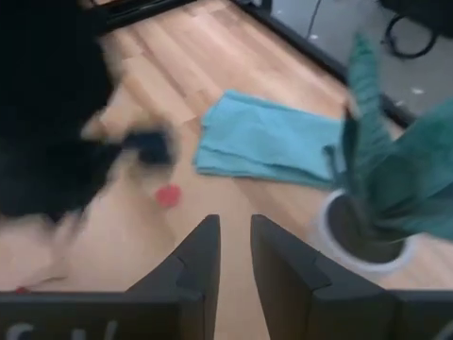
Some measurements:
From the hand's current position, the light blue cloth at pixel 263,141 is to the right.
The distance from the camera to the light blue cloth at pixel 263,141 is forty-six centimetres.
